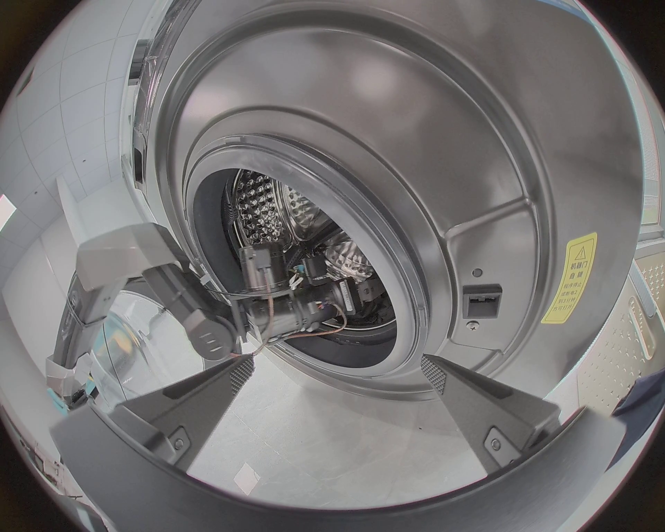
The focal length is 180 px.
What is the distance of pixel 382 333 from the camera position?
0.238 metres

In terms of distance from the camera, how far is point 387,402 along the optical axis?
23.7cm

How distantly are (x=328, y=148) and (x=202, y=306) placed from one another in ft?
0.786

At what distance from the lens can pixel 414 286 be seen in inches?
3.86

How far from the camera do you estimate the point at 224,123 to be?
0.295 ft

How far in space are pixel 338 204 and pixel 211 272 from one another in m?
0.282

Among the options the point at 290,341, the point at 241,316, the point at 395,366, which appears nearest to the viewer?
the point at 395,366

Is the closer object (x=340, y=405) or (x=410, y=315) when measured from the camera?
(x=410, y=315)

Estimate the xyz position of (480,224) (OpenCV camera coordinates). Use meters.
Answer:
(0.063, -0.017, 0.062)

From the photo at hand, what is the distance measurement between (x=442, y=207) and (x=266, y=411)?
76.4 centimetres

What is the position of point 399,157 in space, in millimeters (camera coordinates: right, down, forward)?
(27, -45, 65)

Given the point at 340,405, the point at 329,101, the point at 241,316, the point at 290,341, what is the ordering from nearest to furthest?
1. the point at 329,101
2. the point at 241,316
3. the point at 290,341
4. the point at 340,405

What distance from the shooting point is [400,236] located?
8.6cm

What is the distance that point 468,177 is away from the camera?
55 mm

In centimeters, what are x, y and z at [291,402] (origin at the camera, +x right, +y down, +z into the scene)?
(-14.4, 47.8, 51.7)

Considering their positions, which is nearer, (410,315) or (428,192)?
(428,192)

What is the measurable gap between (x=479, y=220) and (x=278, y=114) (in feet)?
0.358

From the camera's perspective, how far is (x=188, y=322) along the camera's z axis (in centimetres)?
18.9

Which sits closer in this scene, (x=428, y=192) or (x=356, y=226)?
(x=428, y=192)

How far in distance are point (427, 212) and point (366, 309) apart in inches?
10.73

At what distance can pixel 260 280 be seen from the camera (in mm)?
209

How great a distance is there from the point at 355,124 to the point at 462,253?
0.077m

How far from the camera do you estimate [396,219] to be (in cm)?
8.2
